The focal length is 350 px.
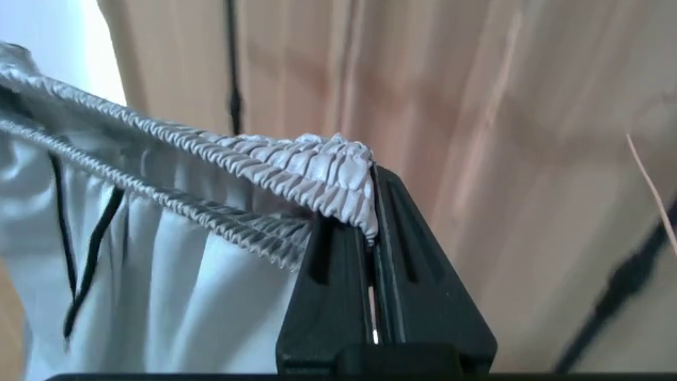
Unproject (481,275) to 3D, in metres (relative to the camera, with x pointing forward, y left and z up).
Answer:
(0.840, -0.345, -0.207)

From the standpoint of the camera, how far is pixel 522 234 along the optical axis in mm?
746

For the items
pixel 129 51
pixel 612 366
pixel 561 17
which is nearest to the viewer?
pixel 561 17

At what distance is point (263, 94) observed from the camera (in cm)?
93.9

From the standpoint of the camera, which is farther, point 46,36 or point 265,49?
point 46,36

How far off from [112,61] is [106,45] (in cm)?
5.3

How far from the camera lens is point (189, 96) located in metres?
1.092

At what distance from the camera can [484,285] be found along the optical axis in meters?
0.850

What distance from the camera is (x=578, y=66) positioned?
56.9 centimetres

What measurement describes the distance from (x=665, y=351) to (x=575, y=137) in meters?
0.507

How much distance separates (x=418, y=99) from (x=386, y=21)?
167 mm

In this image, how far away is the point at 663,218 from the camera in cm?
60.6

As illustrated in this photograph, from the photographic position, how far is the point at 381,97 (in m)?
0.772

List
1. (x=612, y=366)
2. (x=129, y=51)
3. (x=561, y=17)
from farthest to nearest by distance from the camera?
(x=129, y=51), (x=612, y=366), (x=561, y=17)

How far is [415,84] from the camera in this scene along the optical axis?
711 mm

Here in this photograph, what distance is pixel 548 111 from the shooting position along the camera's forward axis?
61.8 cm

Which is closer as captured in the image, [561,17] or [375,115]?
[561,17]

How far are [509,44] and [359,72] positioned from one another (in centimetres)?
29.7

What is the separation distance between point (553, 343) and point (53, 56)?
79.12 inches

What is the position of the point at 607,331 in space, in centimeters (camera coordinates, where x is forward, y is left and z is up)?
(75.3, -58.7, -30.8)

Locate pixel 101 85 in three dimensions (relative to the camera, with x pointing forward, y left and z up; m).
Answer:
(1.324, 0.910, 0.403)

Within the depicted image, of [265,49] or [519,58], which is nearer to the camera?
[519,58]

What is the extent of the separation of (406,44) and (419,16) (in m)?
0.054
